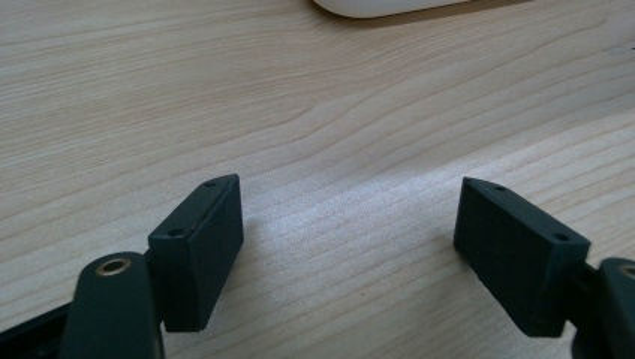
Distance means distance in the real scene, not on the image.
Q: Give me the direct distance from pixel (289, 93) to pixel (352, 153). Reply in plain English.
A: About 3.9 cm, straight-line.
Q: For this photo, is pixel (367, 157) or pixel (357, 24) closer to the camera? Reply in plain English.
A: Pixel (367, 157).
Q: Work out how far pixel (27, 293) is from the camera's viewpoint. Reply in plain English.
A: Roughly 9.9 cm.
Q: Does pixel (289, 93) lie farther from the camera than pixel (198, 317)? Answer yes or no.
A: Yes
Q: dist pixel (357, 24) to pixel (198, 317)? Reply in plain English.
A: Around 14.5 cm, point to point.
